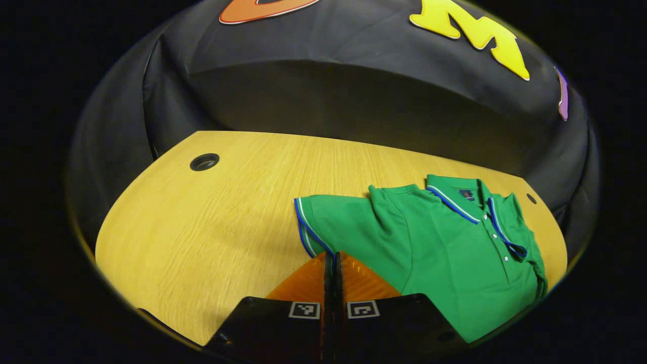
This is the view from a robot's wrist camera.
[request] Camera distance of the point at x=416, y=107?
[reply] 24.7 cm
